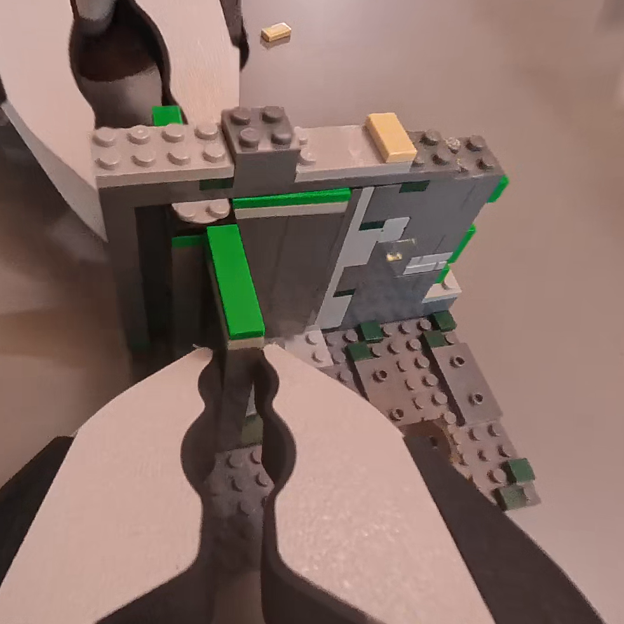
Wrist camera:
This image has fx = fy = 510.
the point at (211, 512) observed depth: 158 millimeters
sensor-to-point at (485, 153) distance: 164 millimeters
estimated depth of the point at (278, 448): 97 millimeters
